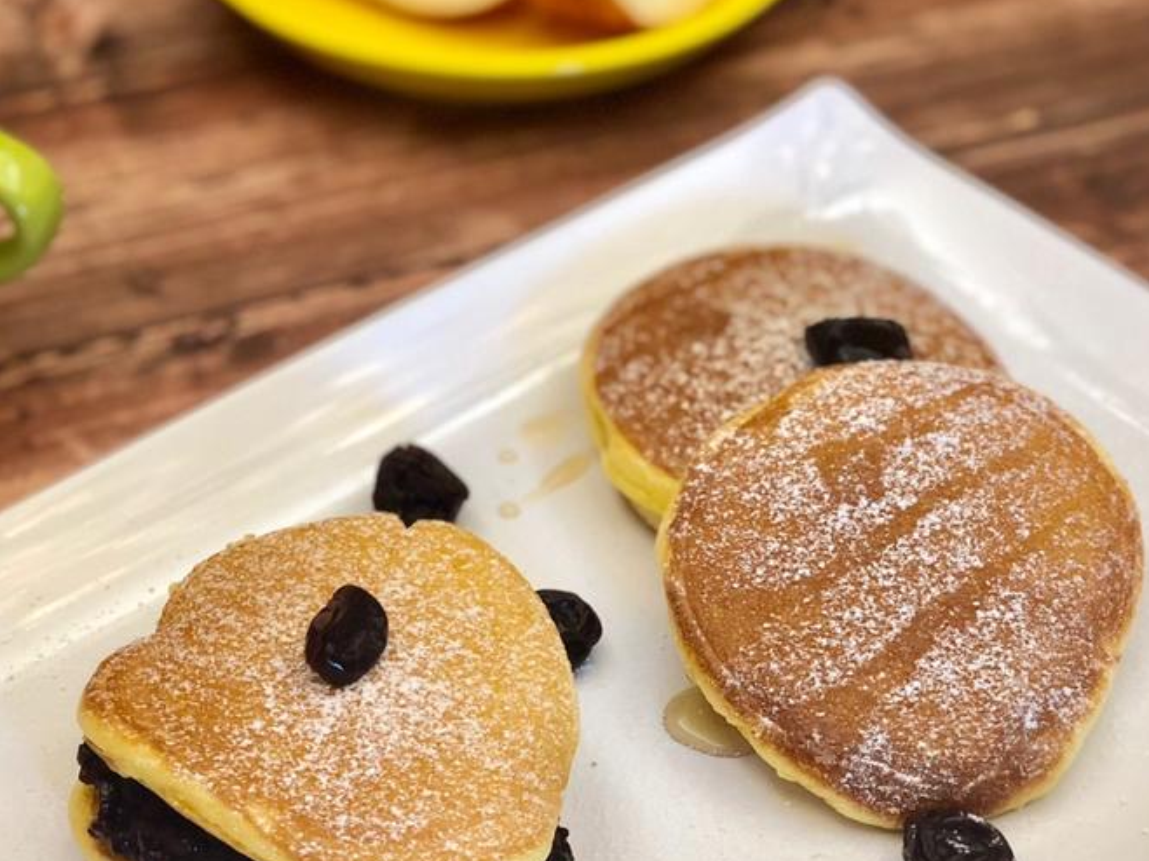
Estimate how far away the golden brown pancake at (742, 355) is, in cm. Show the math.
Edges: (603, 470), (952, 308)
True size ≈ 7.7 cm
Size in the image = √((952 − 603)² + (470 − 308)²) = 385 px
Focal length ≈ 1830 px
Depth = focal length × true size / size in the image = 1830 × 7.7 / 385 = 36.6 cm
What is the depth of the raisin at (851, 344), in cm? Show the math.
Edges: (803, 344), (909, 335)
True size ≈ 2.1 cm
Size in the image = √((909 − 803)² + (344 − 335)²) = 106 px
Depth = focal length × true size / size in the image = 1830 × 2.1 / 106 = 36.3 cm
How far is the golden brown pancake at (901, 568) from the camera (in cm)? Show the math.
Edges: (661, 583), (1144, 583)
True size ≈ 8.2 cm
Size in the image = 1144 − 661 = 483 px
Depth = focal length × true size / size in the image = 1830 × 8.2 / 483 = 31.1 cm
